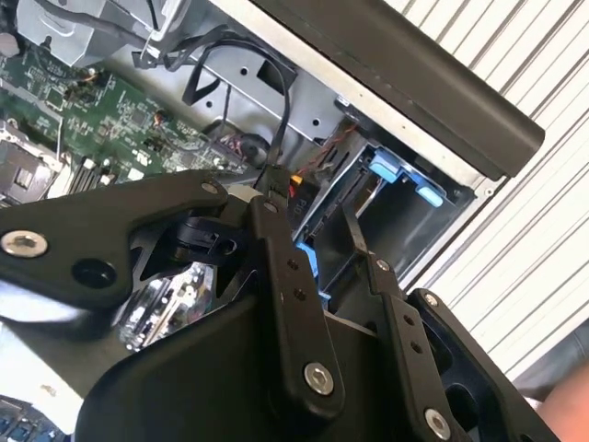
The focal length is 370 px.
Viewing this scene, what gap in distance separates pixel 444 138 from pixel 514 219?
252mm

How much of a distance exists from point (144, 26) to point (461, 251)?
0.36 m

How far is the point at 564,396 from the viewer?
580 millimetres

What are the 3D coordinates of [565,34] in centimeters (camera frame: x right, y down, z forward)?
(24.3, -16.6, 32.3)

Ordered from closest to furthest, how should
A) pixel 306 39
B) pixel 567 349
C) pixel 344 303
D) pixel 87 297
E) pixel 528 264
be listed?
pixel 87 297 → pixel 344 303 → pixel 306 39 → pixel 528 264 → pixel 567 349

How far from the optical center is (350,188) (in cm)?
21.8

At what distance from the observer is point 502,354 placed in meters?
0.44

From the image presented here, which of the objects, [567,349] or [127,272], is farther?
[567,349]

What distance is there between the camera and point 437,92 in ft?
0.60

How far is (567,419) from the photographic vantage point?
1.832 feet

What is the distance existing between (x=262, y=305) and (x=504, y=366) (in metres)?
0.48

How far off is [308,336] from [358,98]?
14.6 centimetres

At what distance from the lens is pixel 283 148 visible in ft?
1.17

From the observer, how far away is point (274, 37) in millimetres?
179

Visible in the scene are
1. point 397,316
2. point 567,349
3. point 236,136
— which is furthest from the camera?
point 567,349

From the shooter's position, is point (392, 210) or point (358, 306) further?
point (392, 210)

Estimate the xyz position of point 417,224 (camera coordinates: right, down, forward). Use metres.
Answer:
(0.088, 0.003, 0.259)

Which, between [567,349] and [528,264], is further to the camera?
[567,349]

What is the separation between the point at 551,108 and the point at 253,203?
1.194 feet

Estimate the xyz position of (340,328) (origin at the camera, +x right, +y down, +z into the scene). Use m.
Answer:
(0.011, 0.027, 0.090)

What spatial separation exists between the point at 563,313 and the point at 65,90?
58.0 cm

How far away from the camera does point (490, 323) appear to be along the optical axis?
1.402 feet

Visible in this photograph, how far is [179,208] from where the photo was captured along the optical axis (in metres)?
0.09
